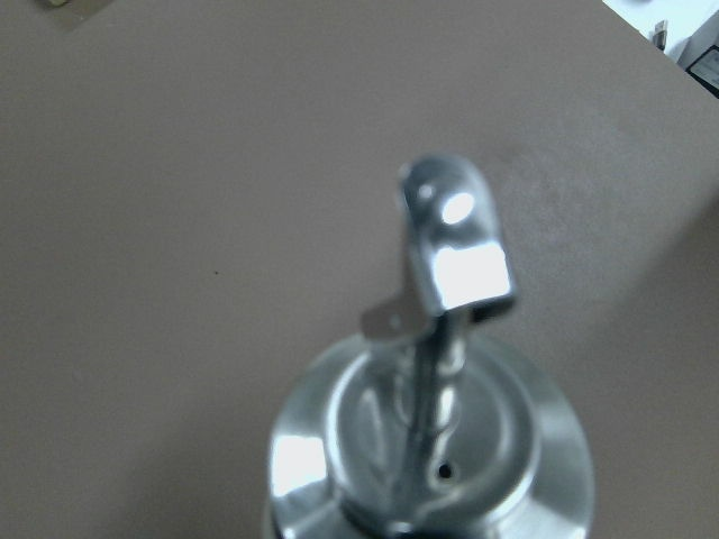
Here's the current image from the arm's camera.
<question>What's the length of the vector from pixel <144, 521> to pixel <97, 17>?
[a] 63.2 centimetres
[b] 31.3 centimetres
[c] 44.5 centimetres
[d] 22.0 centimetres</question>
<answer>[b]</answer>
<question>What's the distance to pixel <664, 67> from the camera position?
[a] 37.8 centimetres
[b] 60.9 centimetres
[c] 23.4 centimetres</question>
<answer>[a]</answer>
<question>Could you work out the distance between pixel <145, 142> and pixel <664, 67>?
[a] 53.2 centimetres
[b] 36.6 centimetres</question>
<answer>[b]</answer>
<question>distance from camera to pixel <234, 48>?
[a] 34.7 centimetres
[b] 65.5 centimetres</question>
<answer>[a]</answer>
